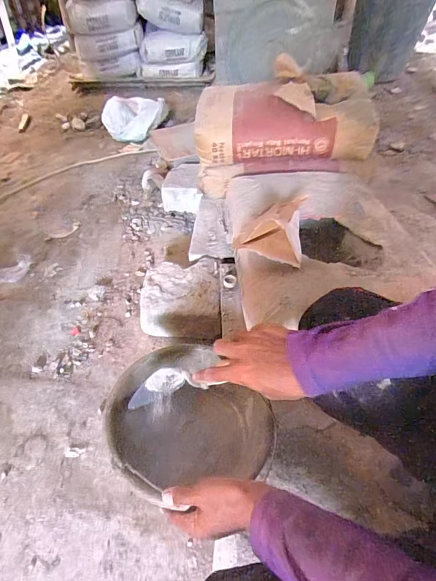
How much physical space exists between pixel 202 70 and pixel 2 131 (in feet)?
3.851

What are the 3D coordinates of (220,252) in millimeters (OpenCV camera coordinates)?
(2, -97, 865)

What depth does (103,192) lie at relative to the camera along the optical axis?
1.280m

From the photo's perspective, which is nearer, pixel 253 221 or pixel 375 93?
pixel 253 221

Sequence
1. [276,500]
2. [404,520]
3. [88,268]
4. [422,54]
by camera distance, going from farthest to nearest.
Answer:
[422,54] → [88,268] → [404,520] → [276,500]

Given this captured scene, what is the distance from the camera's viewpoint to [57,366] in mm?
723

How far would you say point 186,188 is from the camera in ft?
3.675

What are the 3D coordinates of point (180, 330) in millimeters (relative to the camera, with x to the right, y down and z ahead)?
(-93, 101, 768)

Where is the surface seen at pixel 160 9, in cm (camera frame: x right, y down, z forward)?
(-31.9, -149.3, 185.5)

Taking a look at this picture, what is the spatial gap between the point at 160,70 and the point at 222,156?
131.8 centimetres

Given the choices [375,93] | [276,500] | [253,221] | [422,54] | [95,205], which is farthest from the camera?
[422,54]

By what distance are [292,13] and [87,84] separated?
4.001 feet

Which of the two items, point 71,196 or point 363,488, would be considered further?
point 71,196

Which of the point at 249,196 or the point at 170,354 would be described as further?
the point at 249,196

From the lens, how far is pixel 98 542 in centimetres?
48.5

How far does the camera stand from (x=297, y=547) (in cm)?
29.2

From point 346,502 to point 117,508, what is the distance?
401 millimetres

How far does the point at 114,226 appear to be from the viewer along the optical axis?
44.39 inches

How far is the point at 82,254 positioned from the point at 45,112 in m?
1.531

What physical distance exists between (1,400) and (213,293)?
1.752 ft

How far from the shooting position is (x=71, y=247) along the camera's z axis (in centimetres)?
103.5

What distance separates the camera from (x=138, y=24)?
1921mm

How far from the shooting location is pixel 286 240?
60.4 cm
